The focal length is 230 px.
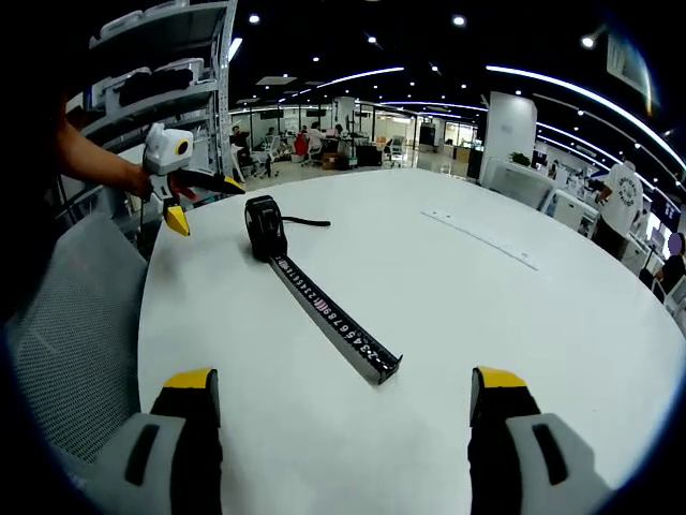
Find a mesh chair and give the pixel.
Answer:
(64, 333)

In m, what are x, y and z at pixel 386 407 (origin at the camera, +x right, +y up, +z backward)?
(0.031, -0.113, -0.153)

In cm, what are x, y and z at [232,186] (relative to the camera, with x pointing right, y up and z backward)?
(-19.7, 13.4, -34.0)

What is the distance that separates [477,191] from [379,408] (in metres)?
0.877

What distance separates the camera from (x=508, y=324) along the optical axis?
219mm

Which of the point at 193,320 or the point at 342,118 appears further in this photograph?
the point at 342,118

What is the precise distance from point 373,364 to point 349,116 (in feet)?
21.399

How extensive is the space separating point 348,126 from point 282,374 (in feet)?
20.150

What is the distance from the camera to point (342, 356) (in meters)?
0.195

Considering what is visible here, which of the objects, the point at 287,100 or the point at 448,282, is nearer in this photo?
the point at 448,282

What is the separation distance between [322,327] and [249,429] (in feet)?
0.401

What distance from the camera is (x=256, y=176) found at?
4.138 metres

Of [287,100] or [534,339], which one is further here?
[287,100]

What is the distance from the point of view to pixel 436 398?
15.6 centimetres

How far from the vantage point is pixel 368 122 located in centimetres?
535.6

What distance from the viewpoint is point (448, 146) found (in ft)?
16.764

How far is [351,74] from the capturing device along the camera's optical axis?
409.3cm

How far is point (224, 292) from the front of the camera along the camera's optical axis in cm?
26.1
